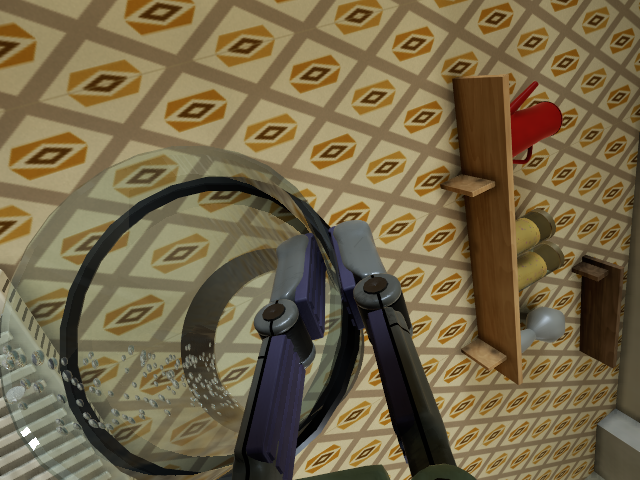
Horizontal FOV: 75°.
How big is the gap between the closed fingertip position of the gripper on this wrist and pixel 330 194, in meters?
0.893

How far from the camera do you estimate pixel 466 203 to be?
1.219 m

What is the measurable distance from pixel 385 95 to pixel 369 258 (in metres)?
0.964

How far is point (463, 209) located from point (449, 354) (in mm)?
500

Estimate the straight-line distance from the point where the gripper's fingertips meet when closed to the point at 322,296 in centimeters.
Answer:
0.7

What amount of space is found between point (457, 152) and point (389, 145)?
0.761 ft

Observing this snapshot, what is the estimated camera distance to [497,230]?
115.2 cm

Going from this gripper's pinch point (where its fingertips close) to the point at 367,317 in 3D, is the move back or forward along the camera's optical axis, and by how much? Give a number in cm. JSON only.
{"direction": "back", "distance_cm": 2.7}

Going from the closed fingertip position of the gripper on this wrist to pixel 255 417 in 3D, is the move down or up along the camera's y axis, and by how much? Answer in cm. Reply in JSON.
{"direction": "down", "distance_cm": 2.4}

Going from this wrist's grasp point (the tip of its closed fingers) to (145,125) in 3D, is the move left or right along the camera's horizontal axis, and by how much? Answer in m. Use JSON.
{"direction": "left", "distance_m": 0.332}

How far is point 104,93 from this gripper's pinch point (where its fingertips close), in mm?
775

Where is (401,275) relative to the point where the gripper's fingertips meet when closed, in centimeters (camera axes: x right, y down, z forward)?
(22.9, 9.1, 106.6)

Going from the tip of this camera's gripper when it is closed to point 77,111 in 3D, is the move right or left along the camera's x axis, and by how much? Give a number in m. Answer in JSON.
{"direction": "left", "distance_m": 0.428}

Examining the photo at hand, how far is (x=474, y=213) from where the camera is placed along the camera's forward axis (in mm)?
1206

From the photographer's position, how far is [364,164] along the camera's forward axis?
3.386ft

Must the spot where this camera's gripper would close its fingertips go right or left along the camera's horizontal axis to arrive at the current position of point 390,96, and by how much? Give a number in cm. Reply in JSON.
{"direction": "right", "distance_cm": 16.7}

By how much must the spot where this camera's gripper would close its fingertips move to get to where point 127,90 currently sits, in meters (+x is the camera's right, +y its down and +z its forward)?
(-0.352, -0.281, 0.630)

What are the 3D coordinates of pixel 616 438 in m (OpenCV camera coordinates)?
(1.416, 0.948, 2.002)

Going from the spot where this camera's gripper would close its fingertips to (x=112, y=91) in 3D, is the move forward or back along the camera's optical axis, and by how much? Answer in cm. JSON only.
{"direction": "forward", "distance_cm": 62.0}

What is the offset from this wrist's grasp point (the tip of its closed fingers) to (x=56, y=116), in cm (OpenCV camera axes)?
(-45.8, -22.3, 59.4)
